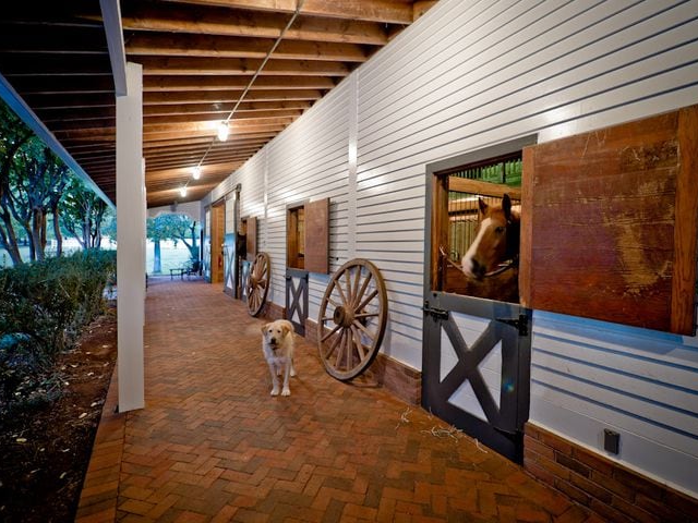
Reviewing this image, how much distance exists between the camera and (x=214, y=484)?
2.56 metres

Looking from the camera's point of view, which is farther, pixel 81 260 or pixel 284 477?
pixel 81 260

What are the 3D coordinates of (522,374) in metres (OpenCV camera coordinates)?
(1.40, 0.91, 2.73)

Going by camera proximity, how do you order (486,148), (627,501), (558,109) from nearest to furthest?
1. (627,501)
2. (558,109)
3. (486,148)

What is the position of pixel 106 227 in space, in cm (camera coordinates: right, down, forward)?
(-2520, -357, 3711)

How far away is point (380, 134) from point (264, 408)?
11.8 ft

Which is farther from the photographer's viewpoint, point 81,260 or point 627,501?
point 81,260

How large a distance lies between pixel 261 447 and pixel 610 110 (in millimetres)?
3668

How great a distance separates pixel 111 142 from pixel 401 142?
196 inches

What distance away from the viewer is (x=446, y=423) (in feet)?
11.4

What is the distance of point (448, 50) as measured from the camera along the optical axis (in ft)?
11.5

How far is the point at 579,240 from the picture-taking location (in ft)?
7.14

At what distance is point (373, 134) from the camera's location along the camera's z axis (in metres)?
4.69

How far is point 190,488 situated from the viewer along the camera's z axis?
2.52 meters

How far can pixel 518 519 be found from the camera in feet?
7.19

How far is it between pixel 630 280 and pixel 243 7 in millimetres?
4114

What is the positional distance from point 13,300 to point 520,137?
22.0 feet

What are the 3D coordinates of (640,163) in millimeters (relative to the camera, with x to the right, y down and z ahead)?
(1642, -548, 1878)

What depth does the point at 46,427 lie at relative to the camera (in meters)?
3.47

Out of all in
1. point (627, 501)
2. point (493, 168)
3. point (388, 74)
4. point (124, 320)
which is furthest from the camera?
point (493, 168)

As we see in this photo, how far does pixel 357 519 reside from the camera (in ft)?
7.31

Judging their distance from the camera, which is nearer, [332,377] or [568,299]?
[568,299]

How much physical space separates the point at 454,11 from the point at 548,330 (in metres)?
3.21
